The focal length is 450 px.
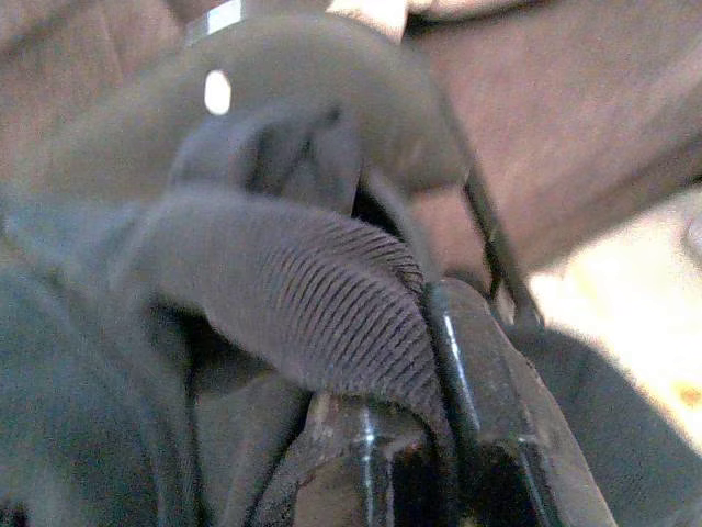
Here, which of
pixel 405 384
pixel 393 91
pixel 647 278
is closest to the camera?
pixel 405 384

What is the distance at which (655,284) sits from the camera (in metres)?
0.814

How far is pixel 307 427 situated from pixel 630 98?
0.642 metres

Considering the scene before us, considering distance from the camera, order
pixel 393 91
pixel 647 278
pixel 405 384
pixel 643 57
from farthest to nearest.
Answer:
pixel 647 278 → pixel 643 57 → pixel 393 91 → pixel 405 384

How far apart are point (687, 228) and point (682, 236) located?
1.7 centimetres

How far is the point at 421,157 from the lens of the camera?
1.067 feet

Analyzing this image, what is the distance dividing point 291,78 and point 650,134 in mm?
525

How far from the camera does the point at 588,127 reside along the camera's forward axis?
0.558 m

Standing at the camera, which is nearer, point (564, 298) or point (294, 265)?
point (294, 265)

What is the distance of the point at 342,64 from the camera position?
0.317 meters

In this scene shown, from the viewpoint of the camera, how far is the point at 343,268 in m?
0.069

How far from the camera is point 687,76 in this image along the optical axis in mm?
540

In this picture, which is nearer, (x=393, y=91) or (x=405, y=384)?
(x=405, y=384)

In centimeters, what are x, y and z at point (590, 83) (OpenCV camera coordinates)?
(30.5, -22.5, 55.1)

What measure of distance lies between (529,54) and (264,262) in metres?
0.646

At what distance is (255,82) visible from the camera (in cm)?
32.8

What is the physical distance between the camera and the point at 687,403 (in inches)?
28.11

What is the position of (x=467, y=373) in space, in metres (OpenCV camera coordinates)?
(0.017, 0.016, 0.061)

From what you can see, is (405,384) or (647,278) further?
(647,278)

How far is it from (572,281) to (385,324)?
0.919 metres

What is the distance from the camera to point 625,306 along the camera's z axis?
815mm

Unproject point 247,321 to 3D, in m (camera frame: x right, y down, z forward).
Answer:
(-0.017, 0.010, 0.074)
